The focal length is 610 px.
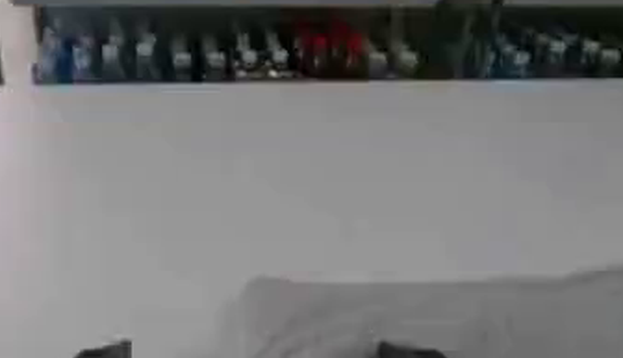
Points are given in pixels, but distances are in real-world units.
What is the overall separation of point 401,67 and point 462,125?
913 mm

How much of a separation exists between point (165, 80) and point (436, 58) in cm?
59.6

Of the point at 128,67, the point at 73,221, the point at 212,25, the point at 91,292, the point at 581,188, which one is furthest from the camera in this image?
the point at 212,25

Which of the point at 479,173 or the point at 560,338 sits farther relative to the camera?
the point at 479,173

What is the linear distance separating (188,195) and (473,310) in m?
0.18

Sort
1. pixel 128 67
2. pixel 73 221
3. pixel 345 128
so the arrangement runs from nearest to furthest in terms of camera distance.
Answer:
pixel 73 221 < pixel 345 128 < pixel 128 67

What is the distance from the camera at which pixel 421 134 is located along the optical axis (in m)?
0.49

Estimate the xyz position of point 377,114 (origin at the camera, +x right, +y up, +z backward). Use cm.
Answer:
(5.2, 5.3, -52.6)

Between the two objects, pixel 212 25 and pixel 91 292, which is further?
pixel 212 25

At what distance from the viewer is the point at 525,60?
57.33 inches

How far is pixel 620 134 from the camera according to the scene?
0.53m

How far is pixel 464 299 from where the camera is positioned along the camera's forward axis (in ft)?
1.05

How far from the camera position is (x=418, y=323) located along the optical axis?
0.30m

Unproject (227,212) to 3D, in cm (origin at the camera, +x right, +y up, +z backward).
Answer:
(-5.2, -2.0, -37.0)

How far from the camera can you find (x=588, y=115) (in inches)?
21.87

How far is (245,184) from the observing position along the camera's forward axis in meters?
0.40

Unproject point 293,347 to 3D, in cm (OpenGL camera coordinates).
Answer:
(-0.9, -7.6, -27.4)

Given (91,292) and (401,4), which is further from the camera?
(401,4)

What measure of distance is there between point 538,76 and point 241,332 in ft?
4.47

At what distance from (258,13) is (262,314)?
1.28 meters

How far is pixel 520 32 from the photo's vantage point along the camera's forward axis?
1569 mm

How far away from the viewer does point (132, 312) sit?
11.14 inches

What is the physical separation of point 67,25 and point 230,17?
389 mm
